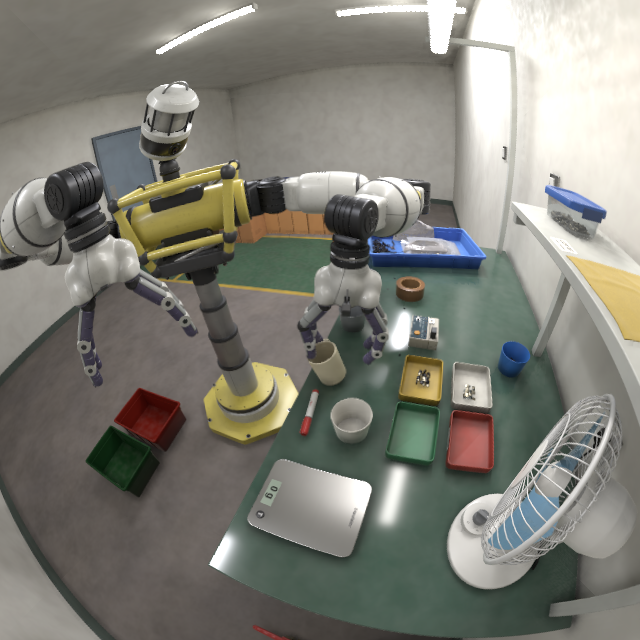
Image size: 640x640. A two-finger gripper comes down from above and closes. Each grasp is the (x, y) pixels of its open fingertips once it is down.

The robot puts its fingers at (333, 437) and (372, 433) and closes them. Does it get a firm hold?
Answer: Yes

